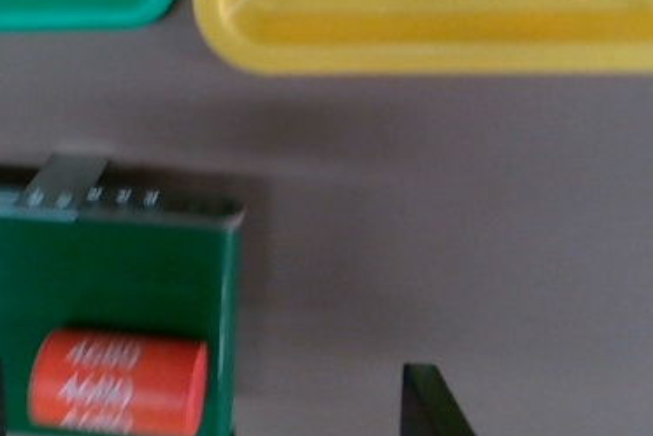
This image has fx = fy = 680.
Q: If you measured the orange cylinder with a tape, what would you get along its longest side (centimeters)? Format: JSON
A: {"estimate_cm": 9.1}
Q: the depth at the orange cylinder (centimeters)? Format: JSON
A: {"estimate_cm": 35.0}
Q: Can I get the width of the orange cylinder (centimeters)? Format: JSON
A: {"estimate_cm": 5.3}
